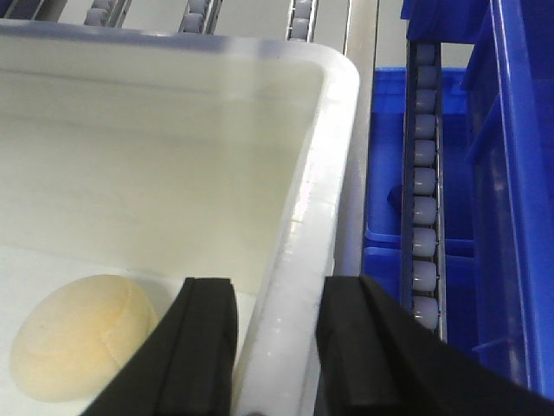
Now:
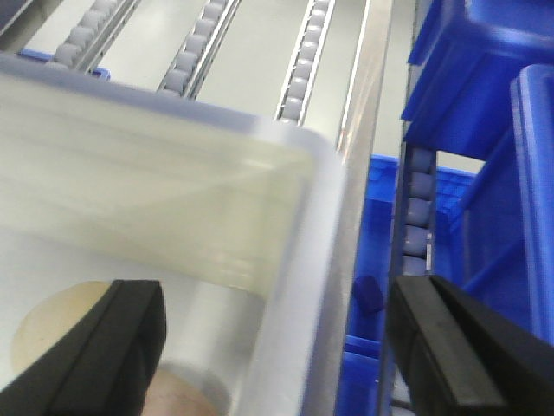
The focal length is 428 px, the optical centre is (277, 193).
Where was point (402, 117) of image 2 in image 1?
[401, 16]
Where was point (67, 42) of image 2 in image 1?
[93, 6]
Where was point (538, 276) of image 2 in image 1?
[507, 115]
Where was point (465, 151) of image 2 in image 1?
[465, 37]
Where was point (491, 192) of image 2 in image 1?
[484, 67]
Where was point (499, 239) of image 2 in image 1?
[491, 105]
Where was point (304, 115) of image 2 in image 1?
[311, 32]
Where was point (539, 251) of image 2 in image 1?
[508, 96]
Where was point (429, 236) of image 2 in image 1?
[437, 120]
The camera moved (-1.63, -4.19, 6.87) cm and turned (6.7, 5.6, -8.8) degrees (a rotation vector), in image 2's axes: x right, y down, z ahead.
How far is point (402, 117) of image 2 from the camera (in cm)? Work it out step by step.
Same point in image 1: (401, 16)
Lens distortion: small
Corrected for the turn = (401, 16) rotated by (-6.7, -5.6, 8.8) degrees = (373, 92)
Disparity in x = 373 - 402 = -29 px
Pixels from centre = 373 - 277 = 96 px
Depth = (focal length · move right - pixels from centre · move ahead) / disparity = (428 · (-1.63) - 96 · 6.87) / (-29) = (-697.64 - 659.52) / (-29) = -1357.16 / (-29) = 46.8 cm
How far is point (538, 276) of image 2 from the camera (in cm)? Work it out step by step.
Same point in image 1: (507, 115)
Lens distortion: small
Corrected for the turn = (507, 115) rotated by (-6.7, -5.6, 8.8) degrees = (459, 199)
Disparity in x = 459 - 538 = -79 px
Pixels from centre = 459 - 277 = 182 px
Depth = (focal length · move right - pixels from centre · move ahead) / disparity = (428 · (-1.63) - 182 · 6.87) / (-79) = (-697.64 - 1250.34) / (-79) = -1947.98 / (-79) = 24.7 cm
